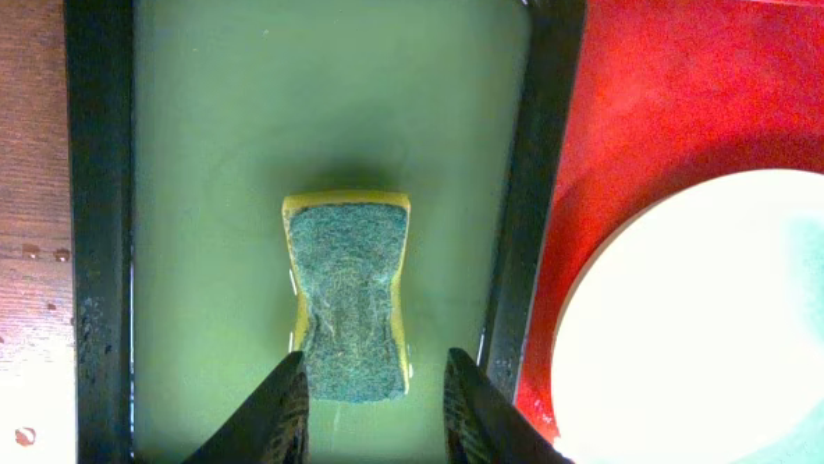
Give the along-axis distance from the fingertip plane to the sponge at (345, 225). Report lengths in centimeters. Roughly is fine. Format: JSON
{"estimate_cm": 10}

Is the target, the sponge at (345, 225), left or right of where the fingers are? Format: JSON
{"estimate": "left"}

